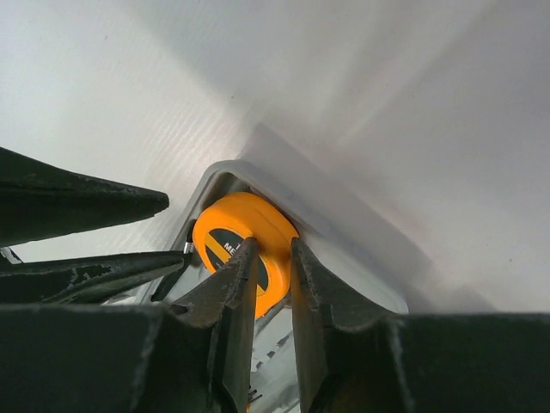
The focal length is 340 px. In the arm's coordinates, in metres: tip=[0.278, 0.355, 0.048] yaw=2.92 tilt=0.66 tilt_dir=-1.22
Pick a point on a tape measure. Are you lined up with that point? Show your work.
Tape measure: at (241, 215)
Spot straight below the gripper: (279, 237)
Error right in the picture ~ -0.018 m
Error up in the picture ~ 0.008 m
Picture right, in the arm's axes = (cos(yaw), sin(yaw)) = (cos(2.92), sin(2.92)) = (-0.976, 0.220)
Picture up, in the arm's axes = (-sin(yaw), cos(yaw)) = (-0.220, -0.976)
Move = error right * picture right + error up * picture up = -0.018 * (-0.976, 0.220) + 0.008 * (-0.220, -0.976) = (0.016, -0.012) m
New position = tip + move = (0.278, 0.355) + (0.016, -0.012) = (0.294, 0.343) m
Length of the move = sqrt(0.016**2 + (-0.012)**2) = 0.02000 m
Lined up (within 0.02 m)? 0.02000 >= 0.02, so no
